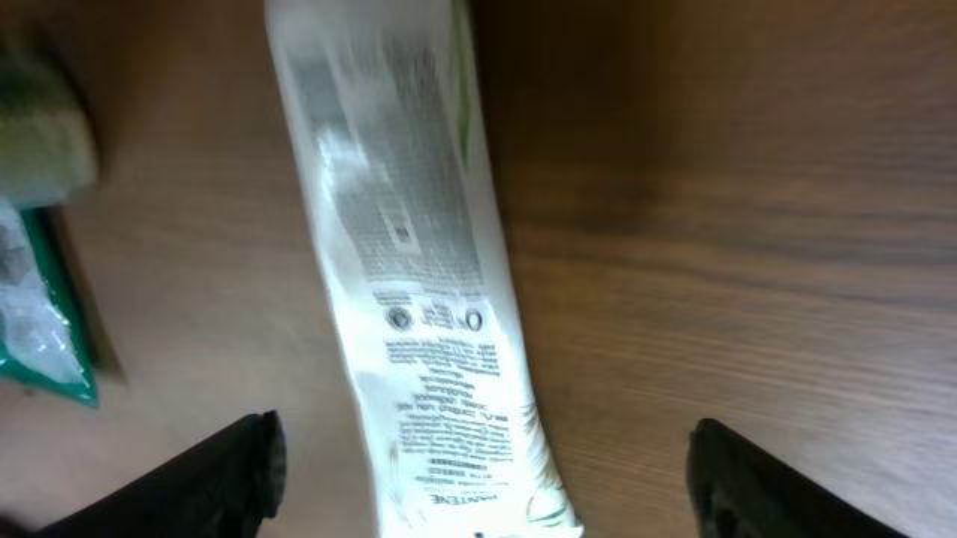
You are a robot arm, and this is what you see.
Input: what's the forward distance to the teal packet at pixel column 45, row 344 from the fingertips along the gripper's pointing direction
Round it.
Output: About 17 cm.
Input: What's the left-right separation from the fingertips to the teal packet at pixel column 45, row 344? Round it.
Output: Left by 26 cm.
